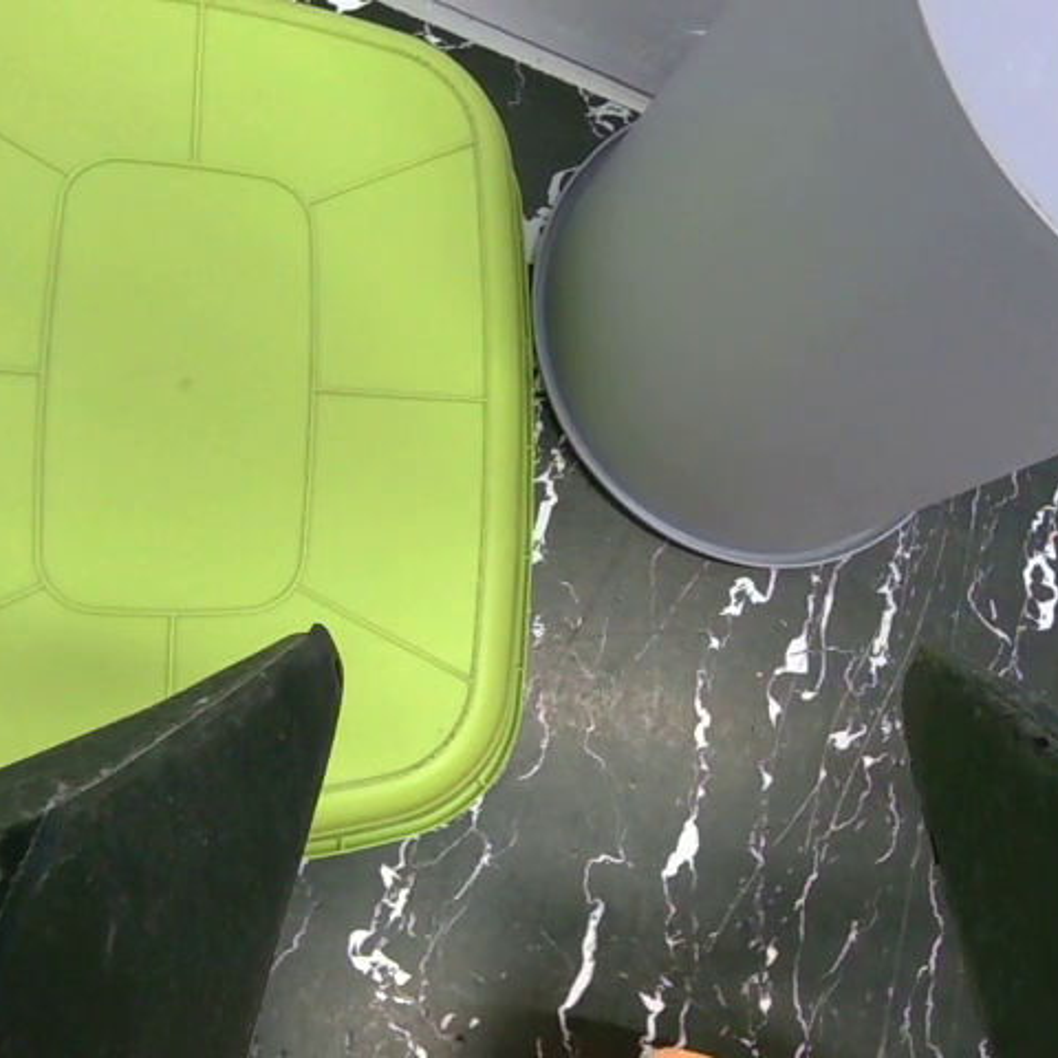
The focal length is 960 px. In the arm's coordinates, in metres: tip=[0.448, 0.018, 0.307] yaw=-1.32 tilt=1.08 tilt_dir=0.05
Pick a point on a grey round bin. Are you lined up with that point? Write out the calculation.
Grey round bin: pixel (959, 225)
Where the gripper would land if it went straight down: (431, 683)
Gap right in the image ≈ 0.101 m
Gap up in the image ≈ 0.107 m
Image right, in the arm's axes = (cos(yaw), sin(yaw)) = (cos(-1.32), sin(-1.32)) = (0.248, -0.969)
Image up, in the arm's axes = (-sin(yaw), cos(yaw)) = (0.969, 0.248)
Move = gap right × image right + gap up × image up = 0.101 × (0.248, -0.969) + 0.107 × (0.969, 0.248) = (0.129, -0.071) m
New position = tip + move = (0.448, 0.018) + (0.129, -0.071) = (0.577, -0.053) m
Distance to move = √(0.129² + (-0.071)²) = 0.147 m
Lined up (within 0.02 m)? 0.147 ≥ 0.02, so no
